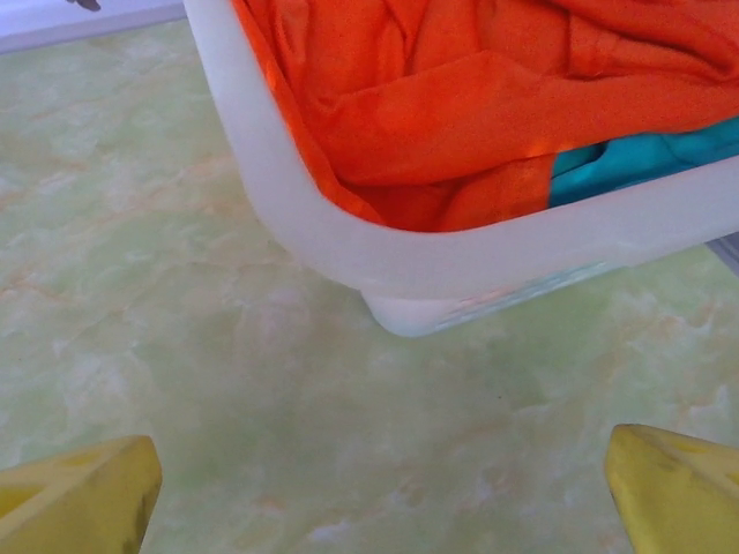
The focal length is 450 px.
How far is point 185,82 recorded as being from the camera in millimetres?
292

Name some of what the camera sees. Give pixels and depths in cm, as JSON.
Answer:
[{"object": "white basket", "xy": [381, 260], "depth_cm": 8.3}, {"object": "red-orange t-shirt", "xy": [462, 104], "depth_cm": 16.7}]

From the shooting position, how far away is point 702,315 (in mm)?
195

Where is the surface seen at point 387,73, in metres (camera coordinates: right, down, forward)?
(0.006, -0.085, 0.186)

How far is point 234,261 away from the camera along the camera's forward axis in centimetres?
21.2

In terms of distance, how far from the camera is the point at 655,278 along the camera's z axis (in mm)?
205

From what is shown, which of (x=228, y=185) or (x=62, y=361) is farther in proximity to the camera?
(x=228, y=185)

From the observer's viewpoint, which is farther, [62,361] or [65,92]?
[65,92]

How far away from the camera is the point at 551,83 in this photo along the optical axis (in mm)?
155

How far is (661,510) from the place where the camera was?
0.077 meters

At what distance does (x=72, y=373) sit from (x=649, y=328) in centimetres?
24.2

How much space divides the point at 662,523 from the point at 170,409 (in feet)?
0.526

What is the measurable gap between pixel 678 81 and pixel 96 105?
0.308 metres

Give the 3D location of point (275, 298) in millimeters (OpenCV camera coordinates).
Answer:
(-43, 9, 200)

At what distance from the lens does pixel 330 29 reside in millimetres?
177

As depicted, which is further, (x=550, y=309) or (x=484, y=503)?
(x=550, y=309)

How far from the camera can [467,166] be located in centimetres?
15.1

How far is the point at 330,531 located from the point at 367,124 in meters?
0.144
